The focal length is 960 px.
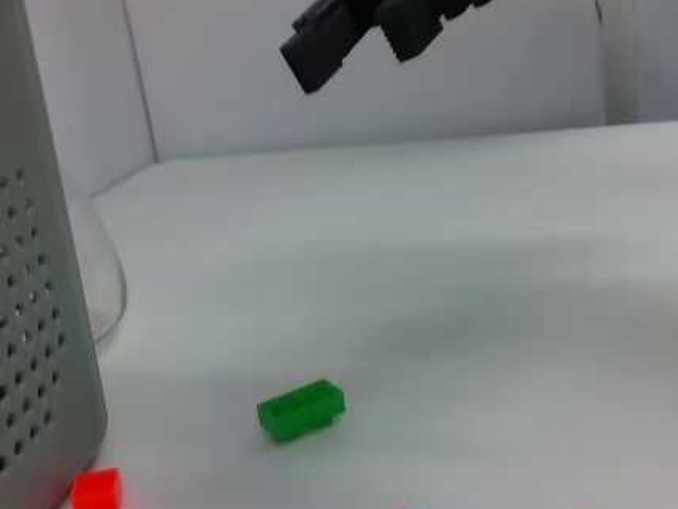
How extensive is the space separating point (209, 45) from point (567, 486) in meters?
0.62

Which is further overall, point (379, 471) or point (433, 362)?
point (433, 362)

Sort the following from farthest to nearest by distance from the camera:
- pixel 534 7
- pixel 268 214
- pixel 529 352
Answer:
pixel 534 7, pixel 268 214, pixel 529 352

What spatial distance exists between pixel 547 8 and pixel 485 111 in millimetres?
92

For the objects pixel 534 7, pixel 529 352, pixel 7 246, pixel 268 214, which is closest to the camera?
pixel 7 246

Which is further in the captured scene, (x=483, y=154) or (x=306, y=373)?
(x=483, y=154)

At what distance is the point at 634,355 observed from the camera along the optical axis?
0.40 m

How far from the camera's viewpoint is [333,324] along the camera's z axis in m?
0.47

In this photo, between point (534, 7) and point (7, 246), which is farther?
point (534, 7)

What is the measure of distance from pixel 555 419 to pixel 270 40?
557 mm

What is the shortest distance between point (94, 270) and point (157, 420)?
0.462ft

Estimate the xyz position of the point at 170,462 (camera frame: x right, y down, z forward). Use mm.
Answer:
(-65, 81, 368)

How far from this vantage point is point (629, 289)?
46.5 cm

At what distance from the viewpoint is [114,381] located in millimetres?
447

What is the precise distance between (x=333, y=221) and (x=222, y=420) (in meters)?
0.26

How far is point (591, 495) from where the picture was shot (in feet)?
1.03

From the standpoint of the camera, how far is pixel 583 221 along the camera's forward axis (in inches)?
22.26

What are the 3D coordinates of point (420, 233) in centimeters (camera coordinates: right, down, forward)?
(4.9, -1.2, 58.7)

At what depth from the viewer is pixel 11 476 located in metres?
0.31

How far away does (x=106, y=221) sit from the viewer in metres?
0.72

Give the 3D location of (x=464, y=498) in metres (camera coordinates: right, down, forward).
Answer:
(0.041, 0.081, 0.320)

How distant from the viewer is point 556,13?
78.8 centimetres

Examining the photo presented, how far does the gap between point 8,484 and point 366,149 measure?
55.3 cm
